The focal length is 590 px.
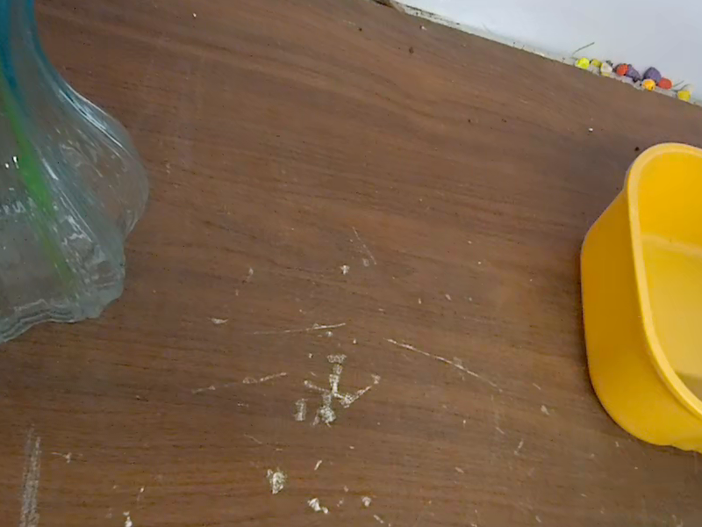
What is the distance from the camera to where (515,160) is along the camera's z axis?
40.9 cm

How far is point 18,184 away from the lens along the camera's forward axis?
0.682 feet

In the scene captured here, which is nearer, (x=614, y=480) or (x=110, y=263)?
(x=110, y=263)

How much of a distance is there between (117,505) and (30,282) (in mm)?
95

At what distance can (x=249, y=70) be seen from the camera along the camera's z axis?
1.245 ft

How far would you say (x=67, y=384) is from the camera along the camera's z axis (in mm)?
263

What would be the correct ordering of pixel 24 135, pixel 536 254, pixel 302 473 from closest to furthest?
pixel 24 135 < pixel 302 473 < pixel 536 254

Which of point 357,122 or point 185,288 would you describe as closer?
point 185,288

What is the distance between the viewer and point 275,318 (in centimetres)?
30.6

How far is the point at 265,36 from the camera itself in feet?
1.30

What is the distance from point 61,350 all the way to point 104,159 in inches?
3.49

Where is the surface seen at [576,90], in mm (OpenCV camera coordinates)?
(166, -116, 461)

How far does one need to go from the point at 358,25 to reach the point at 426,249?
16.2cm

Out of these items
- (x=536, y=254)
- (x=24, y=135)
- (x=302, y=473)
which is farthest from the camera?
(x=536, y=254)

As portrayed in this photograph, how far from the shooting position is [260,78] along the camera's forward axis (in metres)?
0.38

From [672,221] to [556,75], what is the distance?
0.13 metres

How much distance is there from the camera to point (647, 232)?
0.40 meters

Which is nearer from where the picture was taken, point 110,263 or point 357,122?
point 110,263

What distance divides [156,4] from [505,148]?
234 mm

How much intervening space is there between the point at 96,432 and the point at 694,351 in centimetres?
35.3

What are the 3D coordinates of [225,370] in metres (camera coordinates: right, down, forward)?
(-0.062, 0.050, 0.286)

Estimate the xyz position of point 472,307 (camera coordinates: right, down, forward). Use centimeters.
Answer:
(7.0, 2.6, 34.4)

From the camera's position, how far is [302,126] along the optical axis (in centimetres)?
37.1
